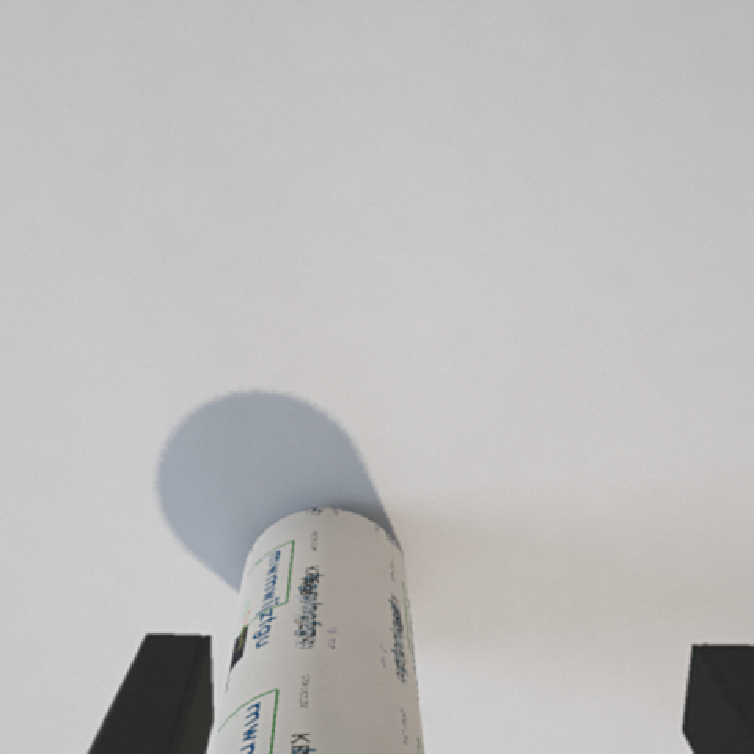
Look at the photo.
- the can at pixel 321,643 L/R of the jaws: left
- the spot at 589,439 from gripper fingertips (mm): 208
